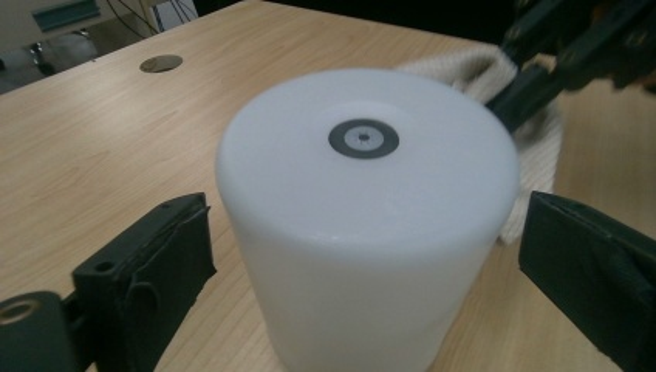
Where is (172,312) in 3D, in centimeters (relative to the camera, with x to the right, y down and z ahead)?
(-3.4, 2.7, 7.3)

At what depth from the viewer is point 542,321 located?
0.18 metres

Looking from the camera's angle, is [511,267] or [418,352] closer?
[418,352]

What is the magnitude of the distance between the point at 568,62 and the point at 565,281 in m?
0.11

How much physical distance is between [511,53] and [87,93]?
1.303 feet

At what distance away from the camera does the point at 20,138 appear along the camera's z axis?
29.9 cm

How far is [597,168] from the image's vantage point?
26.0 centimetres

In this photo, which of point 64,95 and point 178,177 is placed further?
point 64,95

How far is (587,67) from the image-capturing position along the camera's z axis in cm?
14.5

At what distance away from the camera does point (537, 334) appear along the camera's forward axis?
172 mm

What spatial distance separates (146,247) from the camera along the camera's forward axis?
0.07 m

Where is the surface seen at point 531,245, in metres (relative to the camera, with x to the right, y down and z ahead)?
(0.053, 0.016, 0.088)

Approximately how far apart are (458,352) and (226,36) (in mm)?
457

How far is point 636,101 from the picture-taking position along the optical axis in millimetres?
327

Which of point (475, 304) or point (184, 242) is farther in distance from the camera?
point (475, 304)

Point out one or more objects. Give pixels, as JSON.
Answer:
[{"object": "cylinder", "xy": [364, 217]}]

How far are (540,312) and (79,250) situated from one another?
0.911 ft

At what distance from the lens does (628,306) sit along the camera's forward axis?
61 mm
